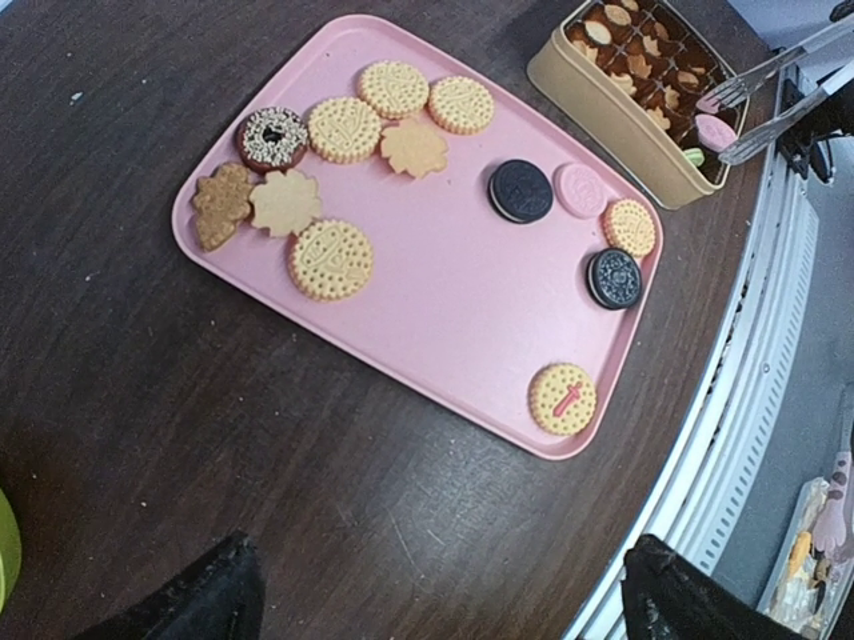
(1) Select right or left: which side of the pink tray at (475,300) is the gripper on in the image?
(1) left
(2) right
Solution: (1)
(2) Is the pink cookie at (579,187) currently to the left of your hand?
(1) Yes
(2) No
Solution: (2)
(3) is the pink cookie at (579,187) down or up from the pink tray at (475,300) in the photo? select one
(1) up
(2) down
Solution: (1)
